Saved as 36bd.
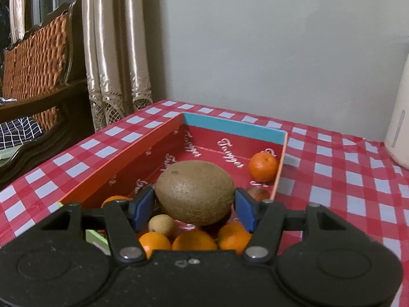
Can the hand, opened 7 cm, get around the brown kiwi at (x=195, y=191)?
yes
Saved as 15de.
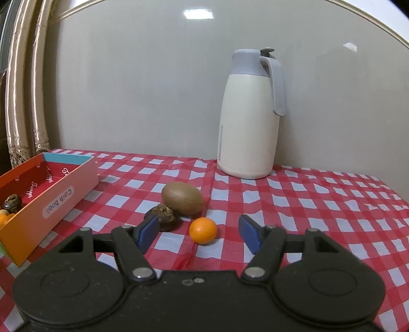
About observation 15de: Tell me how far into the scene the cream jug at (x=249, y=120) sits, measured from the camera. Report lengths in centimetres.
Relative to the camera, the cream jug at (x=249, y=120) sits at a depth of 34.1 cm.
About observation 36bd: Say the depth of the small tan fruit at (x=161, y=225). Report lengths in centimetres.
The camera is separated from the small tan fruit at (x=161, y=225) by 18.3 cm.
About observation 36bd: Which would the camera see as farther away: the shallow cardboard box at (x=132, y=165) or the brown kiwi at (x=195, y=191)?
From the camera's viewpoint, the farther of the shallow cardboard box at (x=132, y=165) and the brown kiwi at (x=195, y=191) is the shallow cardboard box.
